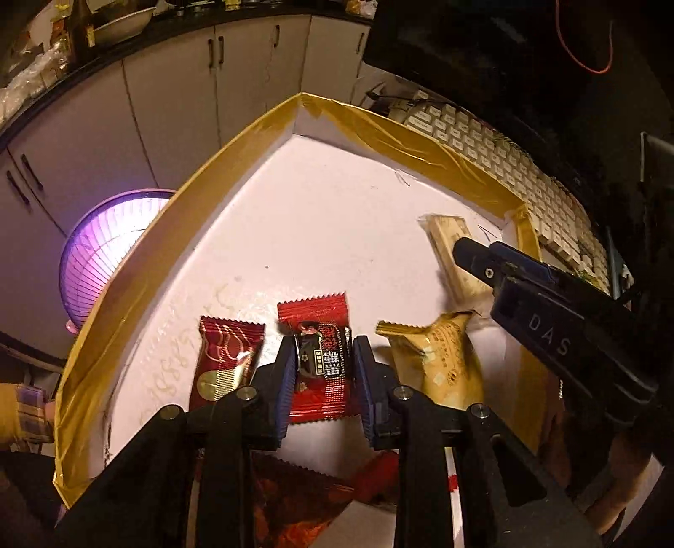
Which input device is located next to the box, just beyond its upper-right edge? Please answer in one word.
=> Keyboard
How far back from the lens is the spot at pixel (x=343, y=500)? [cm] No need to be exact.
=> 8 cm
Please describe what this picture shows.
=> A black two-jawed gripper is positioned over a white-bottomed box with yellow-taped edges that holds several small wrapped packets.
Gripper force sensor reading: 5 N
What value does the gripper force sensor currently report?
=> The gripper force sensor reports 5 N.
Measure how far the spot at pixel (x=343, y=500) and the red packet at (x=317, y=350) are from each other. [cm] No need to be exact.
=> 7 cm
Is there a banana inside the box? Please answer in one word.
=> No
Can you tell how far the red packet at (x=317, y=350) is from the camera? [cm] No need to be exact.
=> 11 cm
